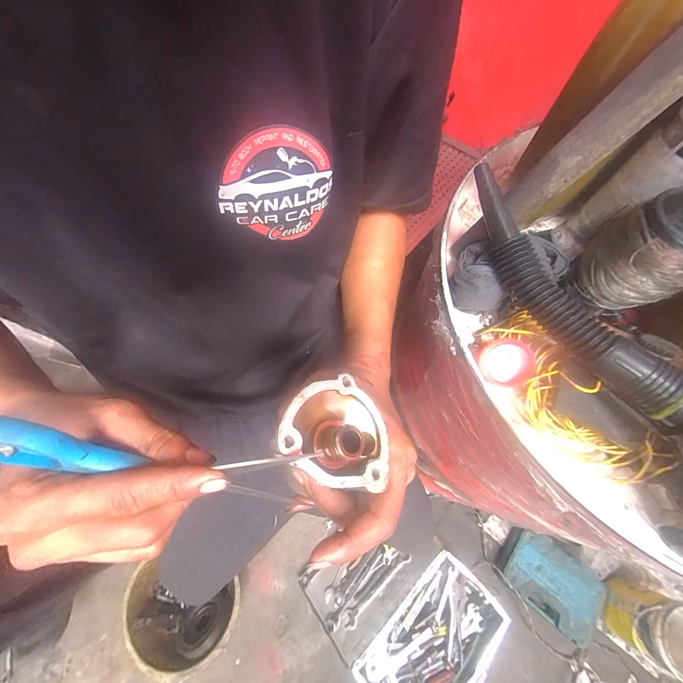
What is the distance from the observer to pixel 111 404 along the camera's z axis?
0.548ft

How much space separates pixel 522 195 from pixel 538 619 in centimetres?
128.3

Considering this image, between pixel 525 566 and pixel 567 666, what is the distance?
0.951 feet

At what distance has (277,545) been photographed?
3.161 ft

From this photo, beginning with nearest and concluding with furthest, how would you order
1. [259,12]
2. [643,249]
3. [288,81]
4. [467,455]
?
[259,12], [288,81], [643,249], [467,455]

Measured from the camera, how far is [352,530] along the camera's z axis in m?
0.16

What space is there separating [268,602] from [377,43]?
1.26 metres

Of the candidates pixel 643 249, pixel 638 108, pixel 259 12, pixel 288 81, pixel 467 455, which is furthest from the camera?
pixel 467 455

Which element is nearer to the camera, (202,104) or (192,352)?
(202,104)

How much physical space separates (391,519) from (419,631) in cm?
104.1

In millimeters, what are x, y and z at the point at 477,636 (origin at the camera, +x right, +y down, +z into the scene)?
(395, 859, 837)

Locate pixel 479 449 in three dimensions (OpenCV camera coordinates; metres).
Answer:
(0.166, 0.130, 0.345)

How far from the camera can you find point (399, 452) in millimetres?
184

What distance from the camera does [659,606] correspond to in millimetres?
806

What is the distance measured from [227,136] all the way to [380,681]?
124.2cm

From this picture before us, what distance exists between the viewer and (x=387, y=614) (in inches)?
32.27

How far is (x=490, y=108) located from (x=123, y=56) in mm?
818

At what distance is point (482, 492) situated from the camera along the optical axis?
443mm

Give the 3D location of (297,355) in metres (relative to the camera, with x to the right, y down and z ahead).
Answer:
(-0.051, 0.017, 0.336)

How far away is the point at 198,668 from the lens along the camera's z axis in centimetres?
74.8

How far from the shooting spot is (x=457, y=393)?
331 mm

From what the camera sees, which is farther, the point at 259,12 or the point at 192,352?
the point at 192,352

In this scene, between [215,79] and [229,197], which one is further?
[229,197]
